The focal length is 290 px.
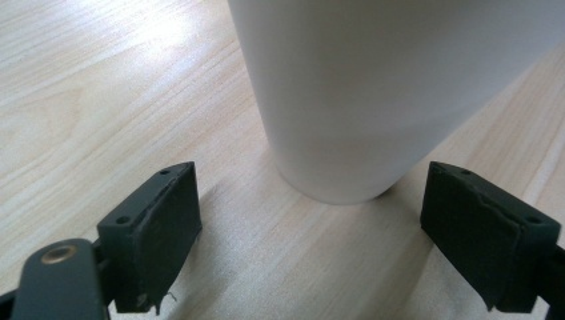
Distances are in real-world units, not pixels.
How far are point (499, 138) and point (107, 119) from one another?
0.583 feet

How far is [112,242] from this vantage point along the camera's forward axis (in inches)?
2.30

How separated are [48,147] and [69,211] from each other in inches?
1.45

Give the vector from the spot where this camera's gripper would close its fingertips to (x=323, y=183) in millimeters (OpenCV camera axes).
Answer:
(3, 0, -24)

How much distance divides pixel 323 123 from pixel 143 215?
4.6 centimetres

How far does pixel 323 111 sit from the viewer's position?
2.61 inches

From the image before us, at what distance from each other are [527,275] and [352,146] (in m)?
0.047

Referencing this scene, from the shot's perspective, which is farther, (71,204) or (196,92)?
(196,92)

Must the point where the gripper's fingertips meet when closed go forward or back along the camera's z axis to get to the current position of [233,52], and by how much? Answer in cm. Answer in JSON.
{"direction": "forward", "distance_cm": 4.7}

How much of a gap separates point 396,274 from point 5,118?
7.49 inches

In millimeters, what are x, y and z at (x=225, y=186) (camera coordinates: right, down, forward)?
(-23, 11, 119)

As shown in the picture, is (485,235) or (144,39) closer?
(485,235)

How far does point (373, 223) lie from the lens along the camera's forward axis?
109mm

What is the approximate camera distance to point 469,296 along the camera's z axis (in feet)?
0.283

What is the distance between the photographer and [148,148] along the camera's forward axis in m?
0.126

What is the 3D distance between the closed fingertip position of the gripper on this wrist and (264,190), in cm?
1.8

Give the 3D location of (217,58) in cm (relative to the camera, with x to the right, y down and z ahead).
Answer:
(-3.5, -5.5, 15.5)

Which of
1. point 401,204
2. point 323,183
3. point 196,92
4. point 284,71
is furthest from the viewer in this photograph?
point 196,92

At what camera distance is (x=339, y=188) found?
91 millimetres

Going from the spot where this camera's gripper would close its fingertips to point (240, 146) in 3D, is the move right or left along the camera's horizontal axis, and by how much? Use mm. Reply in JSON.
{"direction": "left", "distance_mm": 28}

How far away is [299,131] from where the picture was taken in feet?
0.255

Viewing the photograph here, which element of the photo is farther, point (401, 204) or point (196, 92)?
point (196, 92)

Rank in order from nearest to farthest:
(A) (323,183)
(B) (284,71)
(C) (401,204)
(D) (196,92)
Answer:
(B) (284,71) < (A) (323,183) < (C) (401,204) < (D) (196,92)

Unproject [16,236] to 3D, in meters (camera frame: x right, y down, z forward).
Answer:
(-0.100, 0.029, 0.108)

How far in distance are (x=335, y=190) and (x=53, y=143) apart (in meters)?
0.127

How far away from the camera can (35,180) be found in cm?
11.9

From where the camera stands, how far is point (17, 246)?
0.350ft
